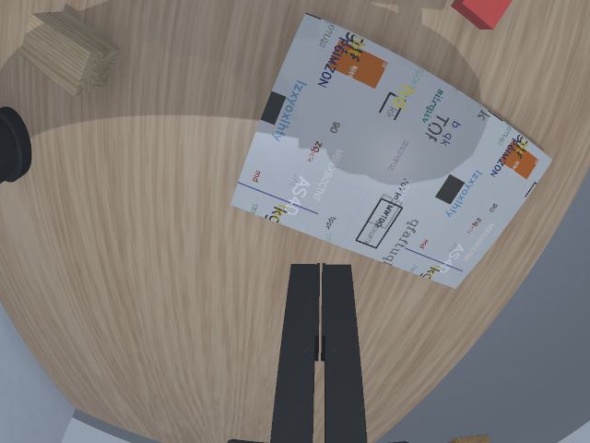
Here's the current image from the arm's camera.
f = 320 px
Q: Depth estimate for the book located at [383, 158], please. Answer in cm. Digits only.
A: 22.7
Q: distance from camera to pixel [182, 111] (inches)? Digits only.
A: 9.6
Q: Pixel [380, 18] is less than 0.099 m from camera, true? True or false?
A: false
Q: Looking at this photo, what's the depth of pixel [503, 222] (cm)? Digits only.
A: 24.4
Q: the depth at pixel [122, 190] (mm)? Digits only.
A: 290
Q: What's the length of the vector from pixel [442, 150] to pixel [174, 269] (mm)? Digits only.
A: 294
